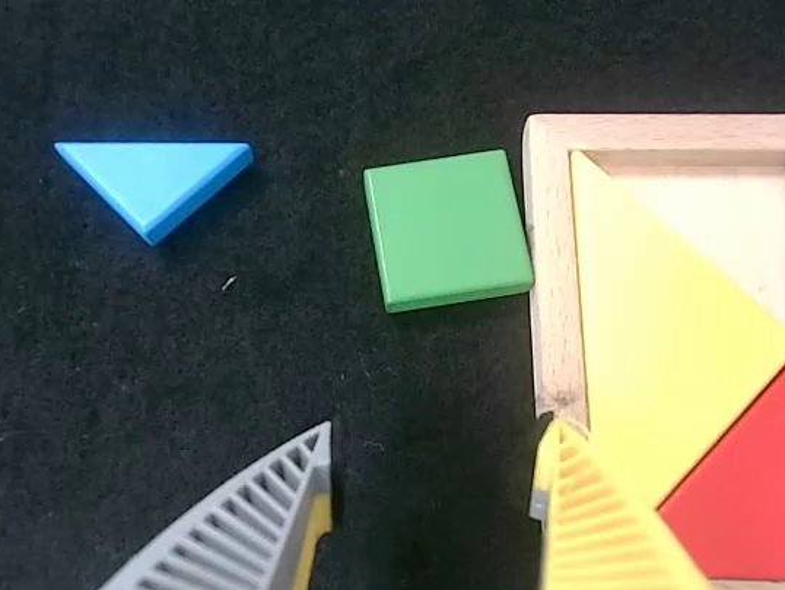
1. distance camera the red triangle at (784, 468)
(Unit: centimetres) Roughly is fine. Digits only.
15
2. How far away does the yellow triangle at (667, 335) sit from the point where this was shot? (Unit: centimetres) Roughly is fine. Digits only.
15
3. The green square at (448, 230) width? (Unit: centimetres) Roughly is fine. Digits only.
3
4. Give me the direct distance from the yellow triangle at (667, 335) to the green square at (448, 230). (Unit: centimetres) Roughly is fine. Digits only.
6
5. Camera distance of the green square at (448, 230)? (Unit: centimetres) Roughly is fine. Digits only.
16
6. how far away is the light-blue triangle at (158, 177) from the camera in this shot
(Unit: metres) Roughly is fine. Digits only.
0.16
